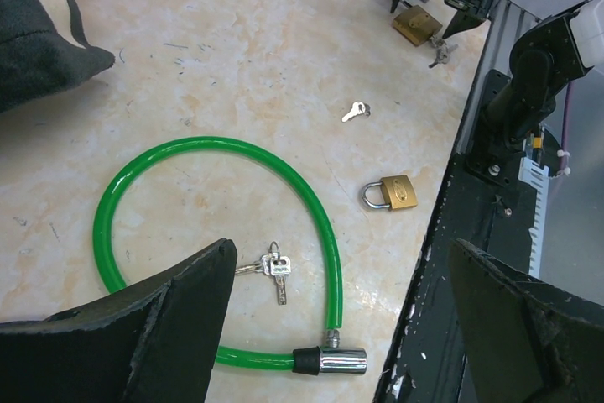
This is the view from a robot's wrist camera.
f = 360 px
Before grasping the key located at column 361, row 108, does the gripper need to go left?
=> no
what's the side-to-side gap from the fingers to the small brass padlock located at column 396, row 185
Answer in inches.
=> right: 2.3 inches
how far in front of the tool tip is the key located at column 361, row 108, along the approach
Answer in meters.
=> around 0.276 meters
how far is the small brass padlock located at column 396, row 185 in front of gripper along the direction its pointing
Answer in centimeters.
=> around 17.8 centimeters
